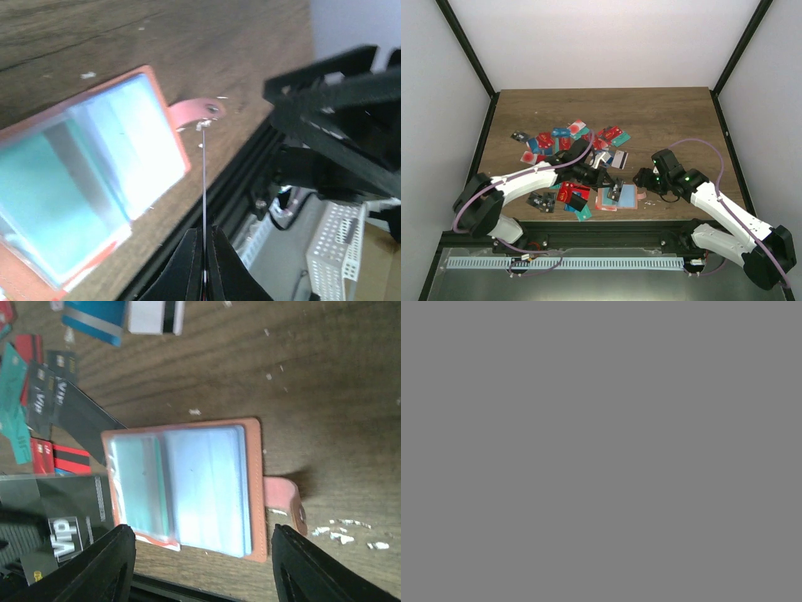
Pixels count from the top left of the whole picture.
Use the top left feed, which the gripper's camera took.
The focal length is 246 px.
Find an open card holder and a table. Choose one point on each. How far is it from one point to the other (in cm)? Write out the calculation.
Open card holder: pixel (164, 106), depth ≈ 21.3 cm
Table: pixel (188, 38), depth ≈ 23.5 cm
Offset across the image ≈ 7.3 cm
Depth offset = 23.5 − 21.3 = 2.2 cm
Distance = √(offset across the image² + depth offset²) = √(7.3² + 2.2²) = 7.6 cm
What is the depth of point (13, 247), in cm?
13.5
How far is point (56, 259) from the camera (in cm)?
15.1
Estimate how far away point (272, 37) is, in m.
0.37
